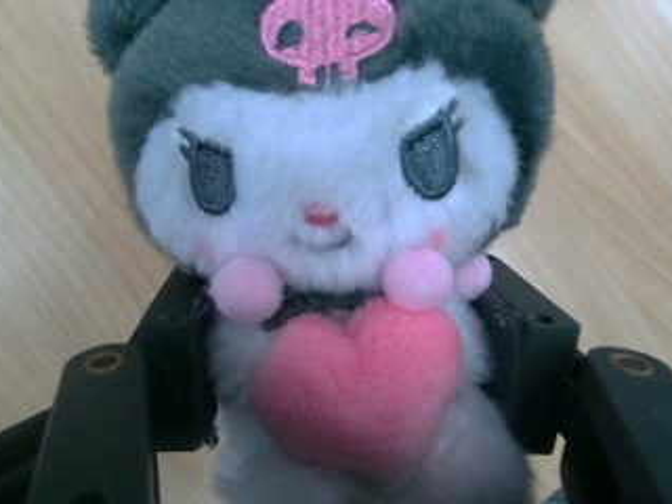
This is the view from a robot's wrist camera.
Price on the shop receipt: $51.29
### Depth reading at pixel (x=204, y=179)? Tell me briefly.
About 7 cm from the camera.

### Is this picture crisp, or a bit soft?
A bit soft and hazy

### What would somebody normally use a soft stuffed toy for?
It is normally used for cuddling, playing or decoration.

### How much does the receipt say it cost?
$51.29

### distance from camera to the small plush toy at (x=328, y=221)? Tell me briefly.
7 cm or so.

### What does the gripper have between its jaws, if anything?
It has a plush character with a dark hood and a white face between its jaws.

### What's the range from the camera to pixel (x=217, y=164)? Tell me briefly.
7 cm or so.

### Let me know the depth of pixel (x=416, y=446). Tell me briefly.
Roughly 7 cm.

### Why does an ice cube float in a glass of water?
Ice floats because it is less dense than liquid water.

